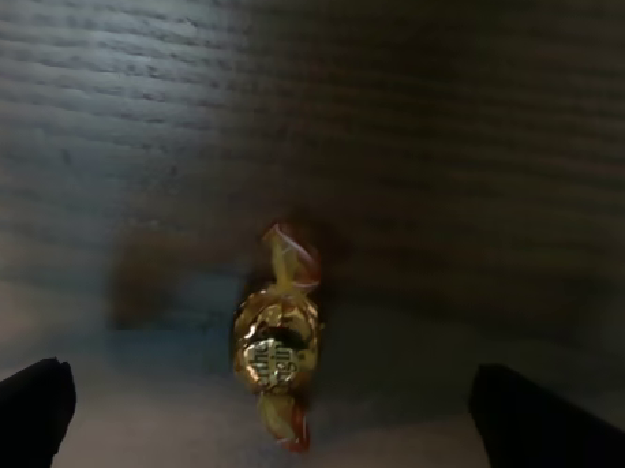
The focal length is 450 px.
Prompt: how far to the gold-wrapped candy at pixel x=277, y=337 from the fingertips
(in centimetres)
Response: 0.8 centimetres from the fingertips.

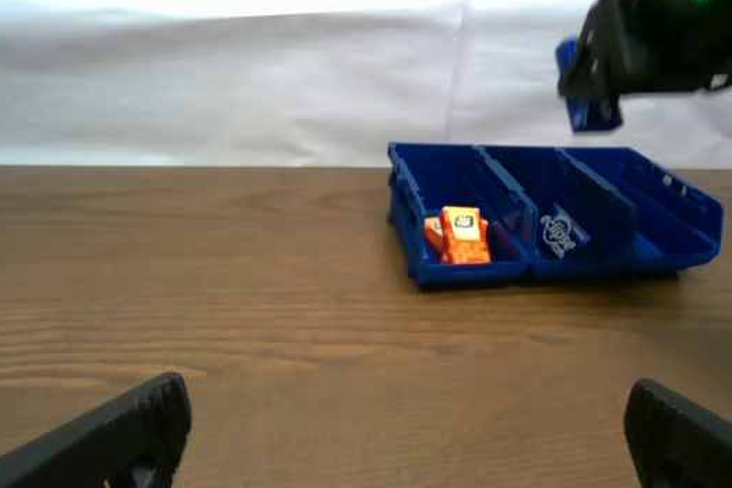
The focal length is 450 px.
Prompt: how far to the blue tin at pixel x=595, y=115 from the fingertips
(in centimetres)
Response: 30.9 centimetres from the fingertips.

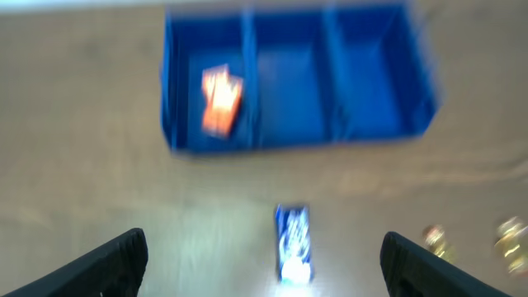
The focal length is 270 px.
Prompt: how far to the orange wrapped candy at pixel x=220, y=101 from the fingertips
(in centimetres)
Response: 24.5 centimetres from the fingertips.

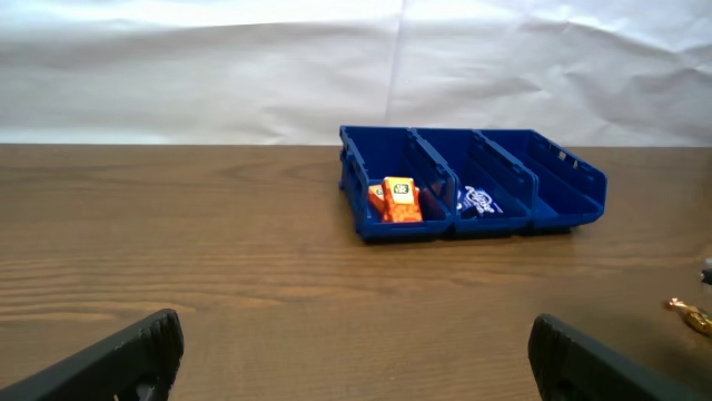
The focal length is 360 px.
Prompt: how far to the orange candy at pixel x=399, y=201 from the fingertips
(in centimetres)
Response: 31.8 centimetres from the fingertips.

